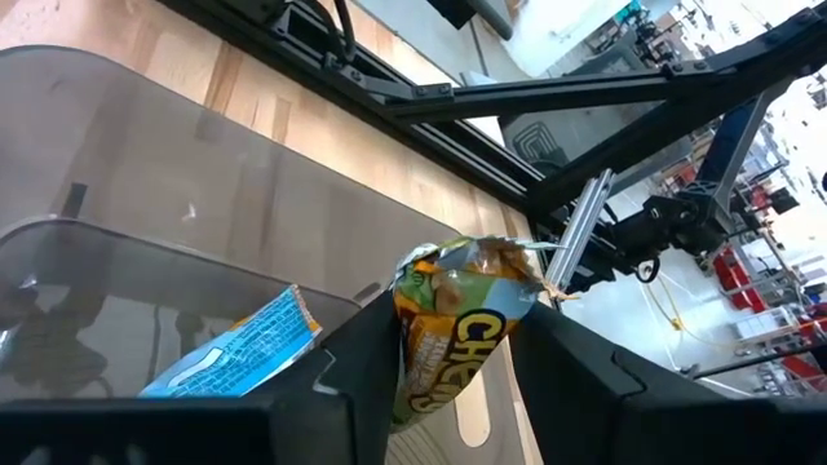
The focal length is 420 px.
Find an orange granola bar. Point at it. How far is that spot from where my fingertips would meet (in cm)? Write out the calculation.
Where the fingertips would meet: at (456, 309), depth ≈ 11.0 cm
Orange granola bar: at (454, 317), depth ≈ 7.9 cm
Forward = object depth − fingertip depth = 7.9 − 11.0 = -3.1 cm
Right of the fingertips ≈ -0.3 cm
Down from the fingertips ≈ -0.4 cm
Straight-line distance = √(forward² + right² + down²) = √((-3.1)² + (-0.3)² + (-0.4)²) = 3.1 cm
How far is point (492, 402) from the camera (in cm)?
30.4
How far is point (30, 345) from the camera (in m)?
0.146
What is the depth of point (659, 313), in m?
3.590
